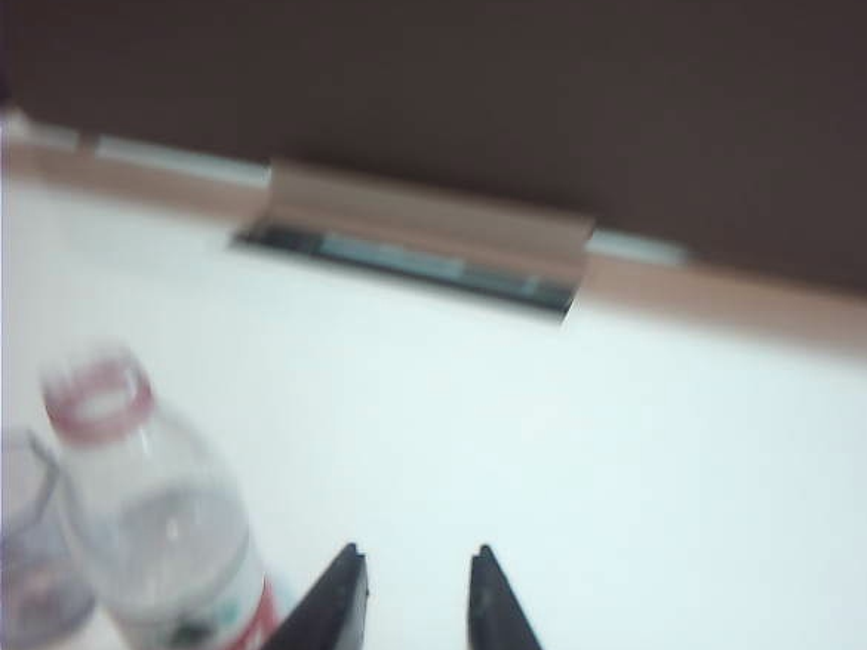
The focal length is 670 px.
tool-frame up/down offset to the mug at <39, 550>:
0.198 metres down
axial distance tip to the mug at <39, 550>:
0.158 metres
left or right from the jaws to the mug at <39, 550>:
left
